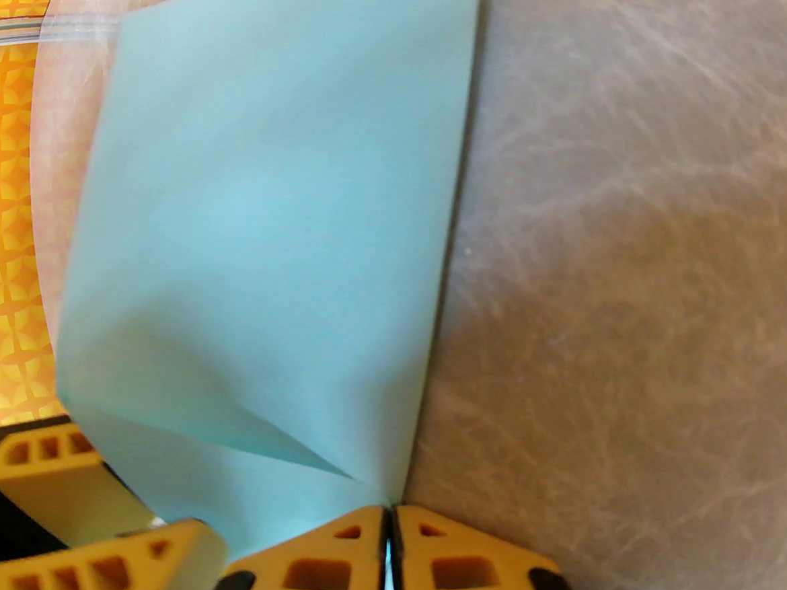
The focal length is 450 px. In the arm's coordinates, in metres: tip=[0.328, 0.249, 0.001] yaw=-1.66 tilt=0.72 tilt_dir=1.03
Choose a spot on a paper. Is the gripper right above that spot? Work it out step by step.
Paper: at (259, 237)
Going straight down, the gripper lands at: (391, 505)
Offset right in the image ≈ -0.022 m
Offset up in the image ≈ 0.057 m
Image right, in the arm's axes = (cos(yaw), sin(yaw)) = (cos(-1.66), sin(-1.66)) = (-0.089, -0.996)
Image up, in the arm's axes = (-sin(yaw), cos(yaw)) = (0.996, -0.089)
Move = offset right × image right + offset up × image up = -0.022 × (-0.089, -0.996) + 0.057 × (0.996, -0.089) = (0.059, 0.017) m
Goal = tip + move = (0.328, 0.249) + (0.059, 0.017) = (0.387, 0.266) m
Length of the move = √(0.059² + 0.017²) = 0.061 m
Lined up (within 0.02 m)? 0.061 ≥ 0.02, so no
